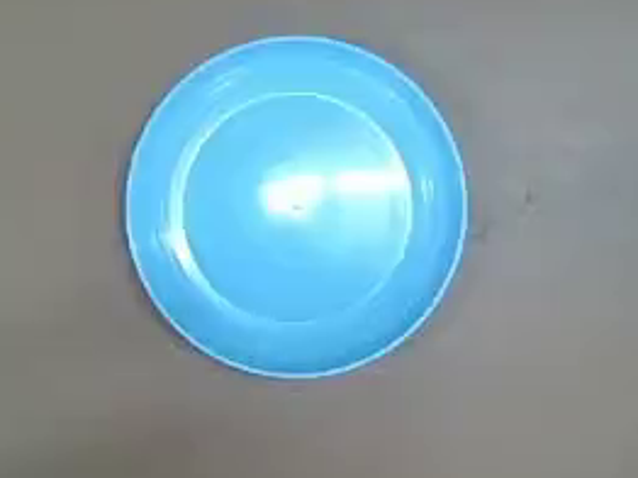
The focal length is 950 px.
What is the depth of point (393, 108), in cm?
55.3
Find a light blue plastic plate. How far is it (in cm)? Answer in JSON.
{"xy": [298, 193], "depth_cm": 56.4}
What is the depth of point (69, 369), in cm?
57.8
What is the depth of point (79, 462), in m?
0.58
